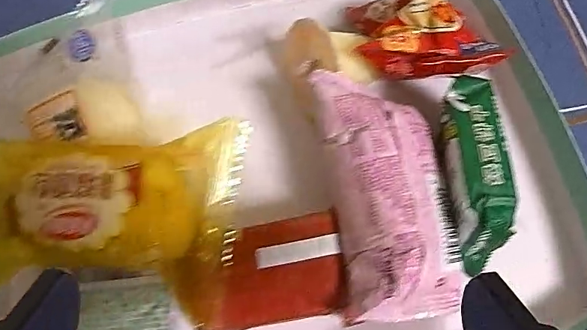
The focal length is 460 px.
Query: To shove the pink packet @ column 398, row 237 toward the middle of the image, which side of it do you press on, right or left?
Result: right
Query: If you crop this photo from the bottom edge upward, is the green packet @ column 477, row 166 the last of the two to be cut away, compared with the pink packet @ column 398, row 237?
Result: yes
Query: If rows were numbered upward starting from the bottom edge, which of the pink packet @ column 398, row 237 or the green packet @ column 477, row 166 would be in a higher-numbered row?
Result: the green packet
